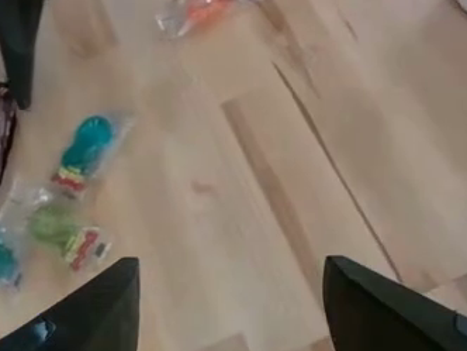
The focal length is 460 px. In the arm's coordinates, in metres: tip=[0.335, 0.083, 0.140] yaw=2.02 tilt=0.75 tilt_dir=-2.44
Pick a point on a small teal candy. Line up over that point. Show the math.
Small teal candy: pixel (94, 134)
Going straight down, the gripper lands at: (285, 334)
Gap right in the image ≈ -0.113 m
Gap up in the image ≈ 0.123 m
Image right, in the arm's axes = (cos(yaw), sin(yaw)) = (cos(2.02), sin(2.02)) = (-0.434, 0.901)
Image up, in the arm's axes = (-sin(yaw), cos(yaw)) = (-0.901, -0.434)
Move = gap right × image right + gap up × image up = -0.113 × (-0.434, 0.901) + 0.123 × (-0.901, -0.434) = (-0.062, -0.155) m
Target = tip + move = (0.335, 0.083) + (-0.062, -0.155) = (0.273, -0.072) m
Distance to move = √((-0.062)² + (-0.155)²) = 0.167 m
Lined up already (within 0.02 m)? 0.167 ≥ 0.02, so no
